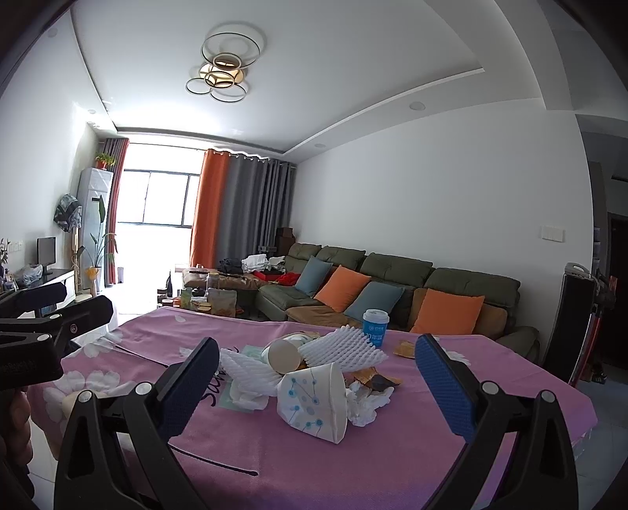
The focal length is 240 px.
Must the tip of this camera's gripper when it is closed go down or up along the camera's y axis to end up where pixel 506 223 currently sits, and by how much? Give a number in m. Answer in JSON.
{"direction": "up", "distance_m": 0.394}

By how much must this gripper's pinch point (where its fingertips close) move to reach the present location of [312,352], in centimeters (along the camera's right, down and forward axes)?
(-0.6, 7.4, 19.0)

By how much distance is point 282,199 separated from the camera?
4220mm

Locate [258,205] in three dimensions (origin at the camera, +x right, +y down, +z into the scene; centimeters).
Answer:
(-100.3, -115.0, 400.6)

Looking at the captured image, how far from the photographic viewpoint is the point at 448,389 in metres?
0.073

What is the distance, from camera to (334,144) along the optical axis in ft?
10.315

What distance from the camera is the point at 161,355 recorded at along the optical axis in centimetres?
32.6

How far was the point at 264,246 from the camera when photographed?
13.537 ft

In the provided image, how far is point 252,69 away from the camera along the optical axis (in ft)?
5.040

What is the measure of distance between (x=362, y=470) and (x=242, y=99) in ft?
9.746

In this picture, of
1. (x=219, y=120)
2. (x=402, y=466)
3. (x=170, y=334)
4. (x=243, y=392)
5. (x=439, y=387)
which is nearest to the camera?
(x=439, y=387)

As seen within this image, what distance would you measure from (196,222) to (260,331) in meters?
3.639

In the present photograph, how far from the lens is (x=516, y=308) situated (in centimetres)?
118.8

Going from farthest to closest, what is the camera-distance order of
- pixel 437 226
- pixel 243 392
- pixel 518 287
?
pixel 437 226 → pixel 518 287 → pixel 243 392

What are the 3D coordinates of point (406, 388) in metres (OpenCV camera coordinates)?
(0.146, 0.189, 0.337)

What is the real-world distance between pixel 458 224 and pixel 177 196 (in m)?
4.225

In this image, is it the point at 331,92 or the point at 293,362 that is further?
the point at 331,92

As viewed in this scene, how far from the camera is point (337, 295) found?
211.6cm

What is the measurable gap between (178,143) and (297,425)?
4.268 metres

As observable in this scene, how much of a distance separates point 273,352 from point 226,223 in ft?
12.628

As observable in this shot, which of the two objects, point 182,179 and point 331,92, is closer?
point 331,92

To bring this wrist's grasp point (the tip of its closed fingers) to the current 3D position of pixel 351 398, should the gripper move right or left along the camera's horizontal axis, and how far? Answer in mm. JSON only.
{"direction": "right", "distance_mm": 40}

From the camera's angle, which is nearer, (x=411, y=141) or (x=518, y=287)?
(x=518, y=287)

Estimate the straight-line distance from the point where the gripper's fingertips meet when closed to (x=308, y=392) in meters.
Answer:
0.142

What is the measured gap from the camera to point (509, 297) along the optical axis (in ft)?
3.792

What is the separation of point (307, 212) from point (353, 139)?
4.557 feet

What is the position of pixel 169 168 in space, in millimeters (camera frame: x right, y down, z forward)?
(-2593, -1835, 3397)
